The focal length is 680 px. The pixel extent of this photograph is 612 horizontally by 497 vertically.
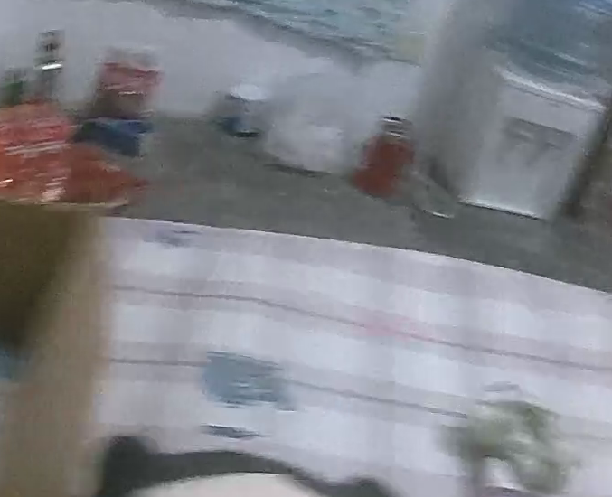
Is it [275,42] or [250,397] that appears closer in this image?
[250,397]

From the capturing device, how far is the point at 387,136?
1.553 m

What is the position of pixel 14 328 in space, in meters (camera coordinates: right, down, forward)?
(-0.193, 0.045, 0.423)

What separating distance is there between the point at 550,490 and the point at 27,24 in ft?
5.405

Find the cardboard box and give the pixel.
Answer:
[34, 351]

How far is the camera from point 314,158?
1.619 metres

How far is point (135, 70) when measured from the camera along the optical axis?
1664mm

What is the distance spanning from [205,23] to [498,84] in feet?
2.351

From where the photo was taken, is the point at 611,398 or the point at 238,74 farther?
the point at 238,74

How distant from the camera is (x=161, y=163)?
60.74 inches

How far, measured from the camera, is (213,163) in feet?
5.218

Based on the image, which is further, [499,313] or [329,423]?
[499,313]

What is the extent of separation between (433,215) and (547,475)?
120.7 centimetres

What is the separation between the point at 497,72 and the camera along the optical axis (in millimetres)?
1564

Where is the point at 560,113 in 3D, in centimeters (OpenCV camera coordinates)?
(57.8, -33.3, 150.7)

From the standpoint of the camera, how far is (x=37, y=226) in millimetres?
396

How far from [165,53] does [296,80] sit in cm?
33.7

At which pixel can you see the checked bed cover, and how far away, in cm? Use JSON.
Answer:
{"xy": [396, 332], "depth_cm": 51.6}

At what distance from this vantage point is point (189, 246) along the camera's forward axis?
1.859 feet
